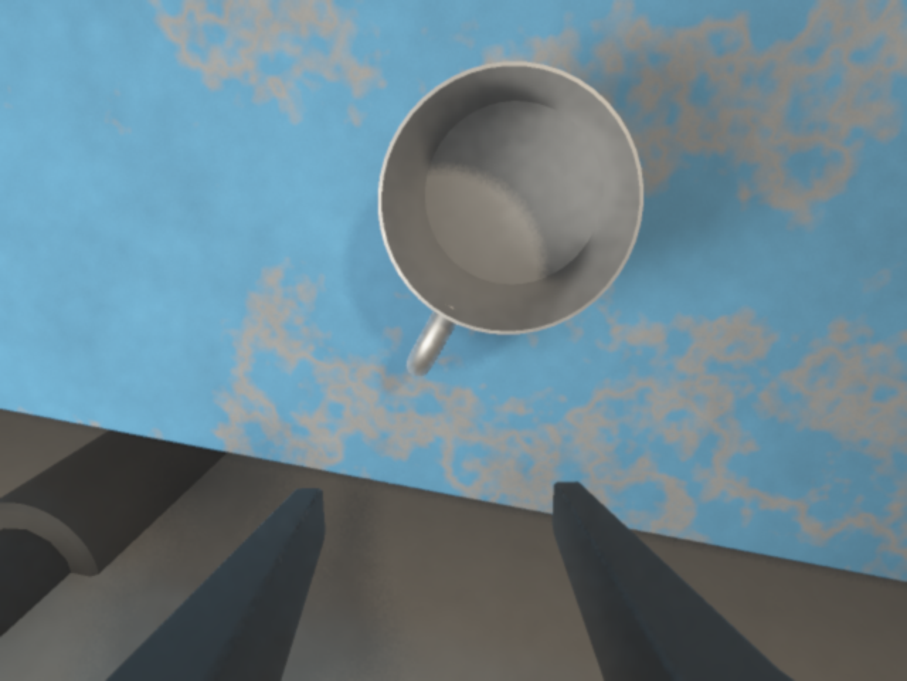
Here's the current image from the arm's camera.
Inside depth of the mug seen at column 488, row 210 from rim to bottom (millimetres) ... 71 mm
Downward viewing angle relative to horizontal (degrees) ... 71°
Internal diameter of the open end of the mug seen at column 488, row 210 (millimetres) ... 80 mm
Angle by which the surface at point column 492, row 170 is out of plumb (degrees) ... 90°
